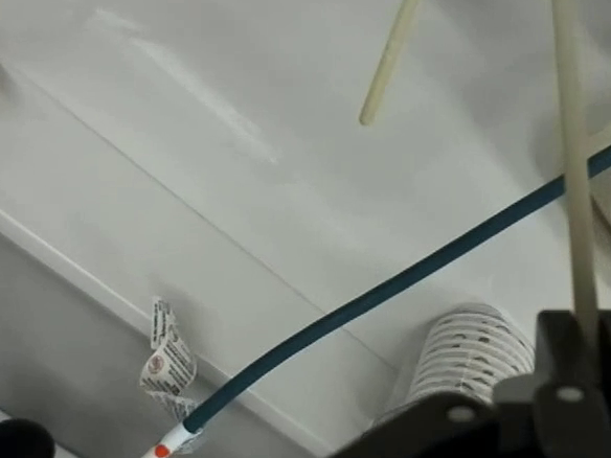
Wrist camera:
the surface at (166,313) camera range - 52.1 cm
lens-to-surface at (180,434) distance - 40.3 cm
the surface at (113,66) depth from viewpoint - 56.1 cm
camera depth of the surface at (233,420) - 57.0 cm
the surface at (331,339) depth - 64.0 cm
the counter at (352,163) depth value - 53.5 cm
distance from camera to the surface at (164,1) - 51.4 cm
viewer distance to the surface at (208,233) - 61.7 cm
